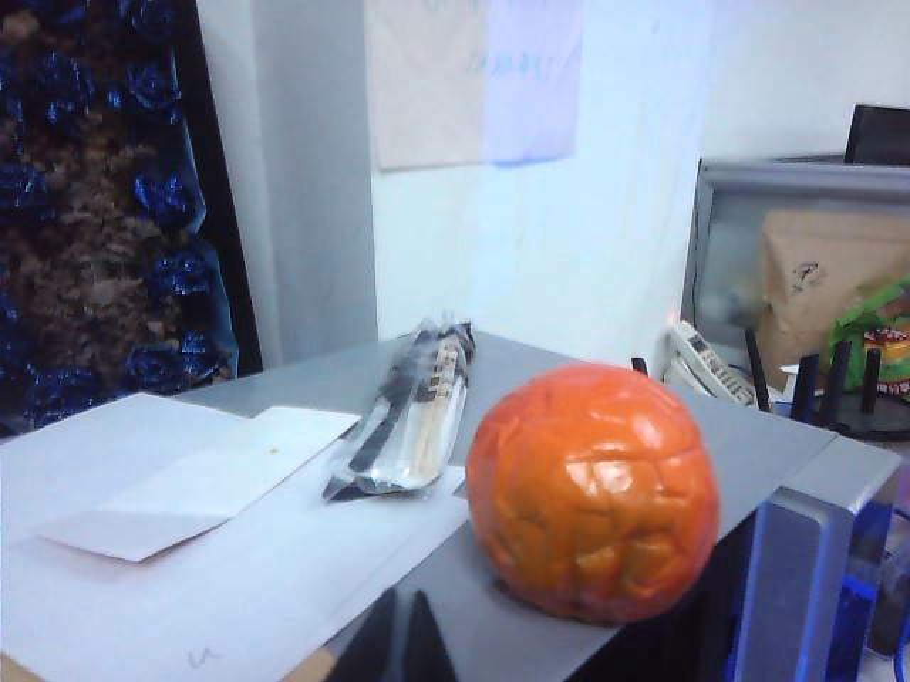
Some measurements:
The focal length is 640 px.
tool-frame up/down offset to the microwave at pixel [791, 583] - Down: 145 mm.
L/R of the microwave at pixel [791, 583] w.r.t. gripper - Right.
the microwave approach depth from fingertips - 130 mm.
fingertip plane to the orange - 64 mm.
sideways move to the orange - Right: 41 mm.
